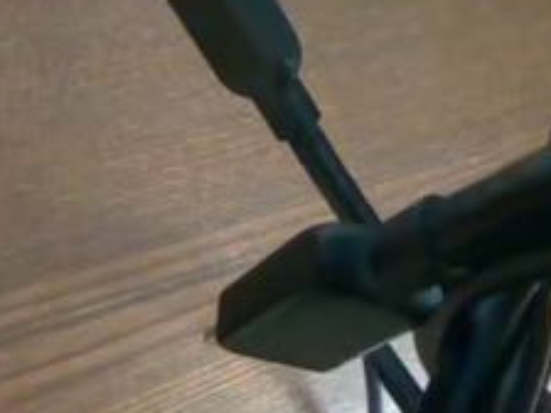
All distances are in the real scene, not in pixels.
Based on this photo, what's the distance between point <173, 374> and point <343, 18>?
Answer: 183 mm
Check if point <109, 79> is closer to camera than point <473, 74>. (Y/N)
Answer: Y
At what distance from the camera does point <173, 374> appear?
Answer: 315 mm
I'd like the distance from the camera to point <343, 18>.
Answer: 386 mm
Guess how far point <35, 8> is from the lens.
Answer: 332 mm
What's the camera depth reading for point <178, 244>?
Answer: 329 mm
